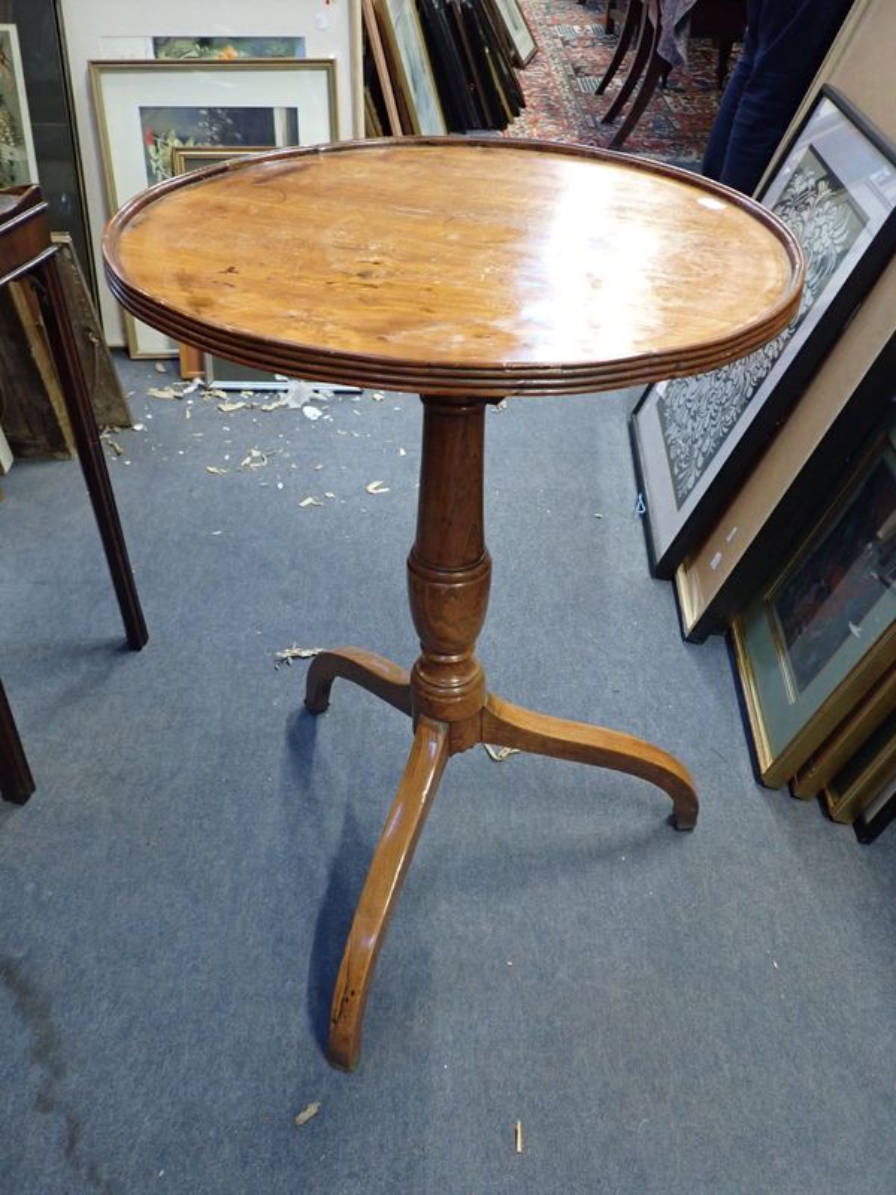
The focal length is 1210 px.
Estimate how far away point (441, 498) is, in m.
1.082
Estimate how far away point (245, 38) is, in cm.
192.5
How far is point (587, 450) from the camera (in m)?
1.976
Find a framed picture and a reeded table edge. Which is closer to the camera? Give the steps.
Framed picture: pixel (200, 118), depth ≈ 197.1 cm
Reeded table edge: pixel (474, 369), depth ≈ 83.8 cm
Comparison: 83.8 < 197.1
Closer: reeded table edge
